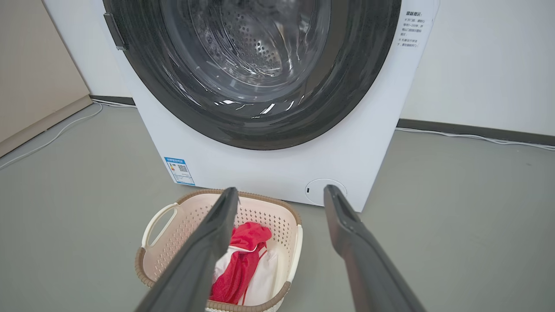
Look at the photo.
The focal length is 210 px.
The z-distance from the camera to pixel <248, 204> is 19.0 inches.
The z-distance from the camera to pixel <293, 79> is 15.7 inches.
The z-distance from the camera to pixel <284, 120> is 16.7 inches.
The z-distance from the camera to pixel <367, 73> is 13.2 inches.
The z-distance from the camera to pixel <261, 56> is 16.2 inches.
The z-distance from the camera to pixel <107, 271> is 20.0 inches.
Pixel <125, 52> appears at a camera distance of 15.5 inches.
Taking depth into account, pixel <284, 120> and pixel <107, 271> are 22.4 inches apart.
